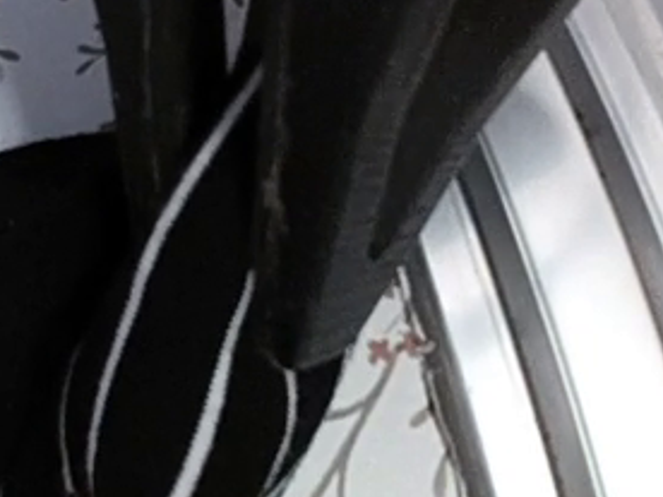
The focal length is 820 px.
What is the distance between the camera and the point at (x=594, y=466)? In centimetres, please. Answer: I'd estimate 12.7 cm.
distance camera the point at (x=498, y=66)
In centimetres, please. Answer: 9.5 cm.
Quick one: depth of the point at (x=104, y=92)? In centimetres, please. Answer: The camera is 12.6 cm from the point at (x=104, y=92).
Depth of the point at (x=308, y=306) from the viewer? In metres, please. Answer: Estimated at 0.086 m.
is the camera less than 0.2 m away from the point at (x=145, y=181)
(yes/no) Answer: yes
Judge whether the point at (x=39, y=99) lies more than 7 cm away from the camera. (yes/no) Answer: yes
